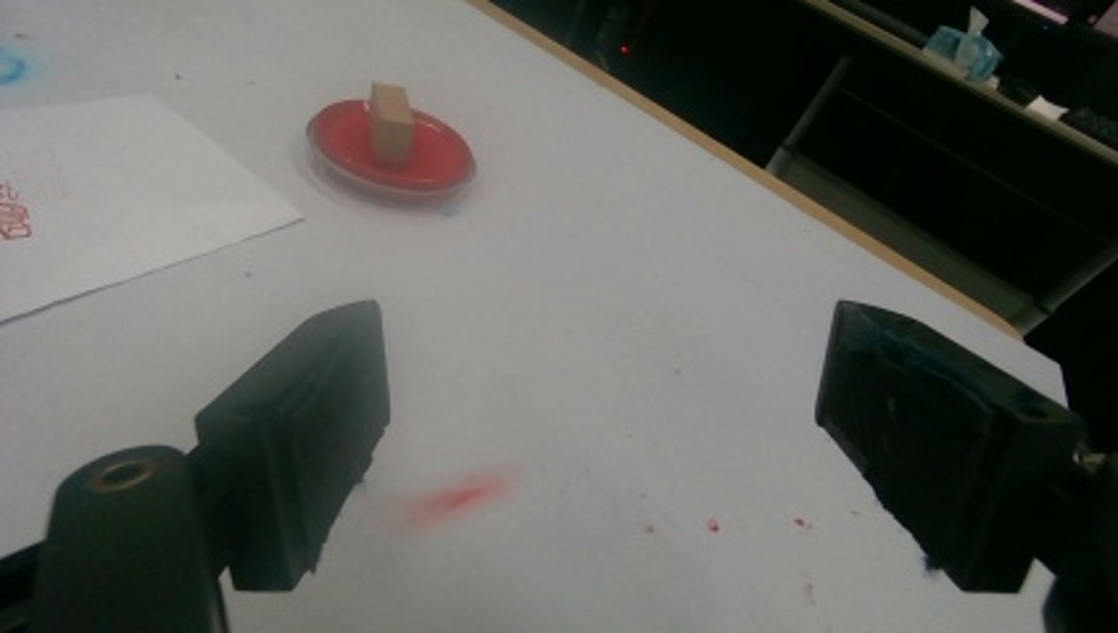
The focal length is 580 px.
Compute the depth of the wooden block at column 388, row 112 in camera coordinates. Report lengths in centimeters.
About 24.8 cm.

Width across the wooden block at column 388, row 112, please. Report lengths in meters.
About 0.018 m.

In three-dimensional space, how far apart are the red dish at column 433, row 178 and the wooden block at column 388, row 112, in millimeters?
About 34 mm.

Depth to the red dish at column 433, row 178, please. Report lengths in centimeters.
About 26.5 cm.

